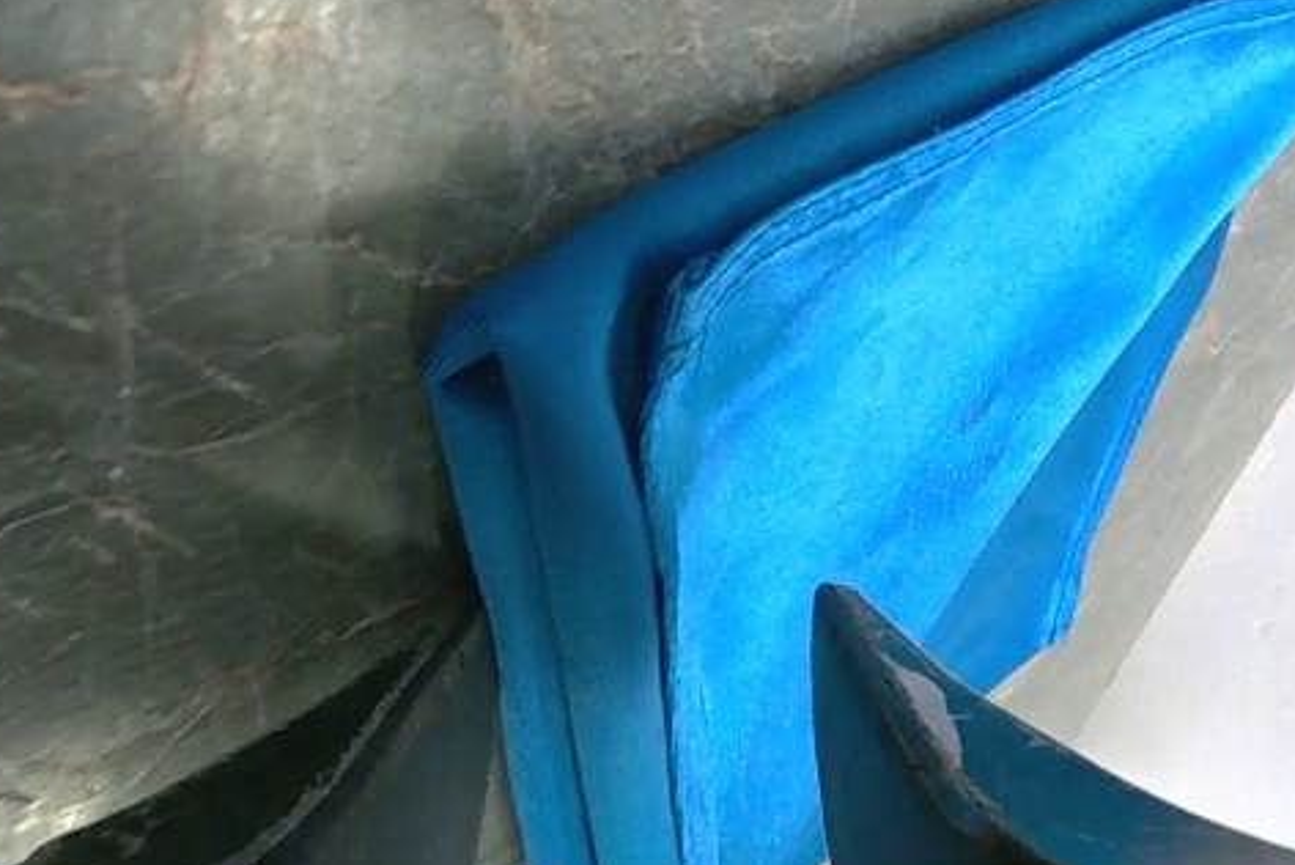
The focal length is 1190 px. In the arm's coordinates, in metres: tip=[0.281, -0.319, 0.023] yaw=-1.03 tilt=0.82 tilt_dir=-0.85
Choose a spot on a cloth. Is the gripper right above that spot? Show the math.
Cloth: pixel (797, 388)
Going straight down, the gripper lands at: (642, 616)
Error right in the image ≈ 0.039 m
Error up in the image ≈ 0.009 m
Image right, in the arm's axes = (cos(yaw), sin(yaw)) = (cos(-1.03), sin(-1.03)) = (0.515, -0.857)
Image up, in the arm's axes = (-sin(yaw), cos(yaw)) = (0.857, 0.515)
Move = error right · image right + error up · image up = 0.039 · (0.515, -0.857) + 0.009 · (0.857, 0.515) = (0.028, -0.029) m
Target = tip + move = (0.281, -0.319) + (0.028, -0.029) = (0.309, -0.348) m
Length of the move = √(0.028² + (-0.029)²) = 0.040 m
Lined up (within 0.02 m)? 0.040 ≥ 0.02, so no
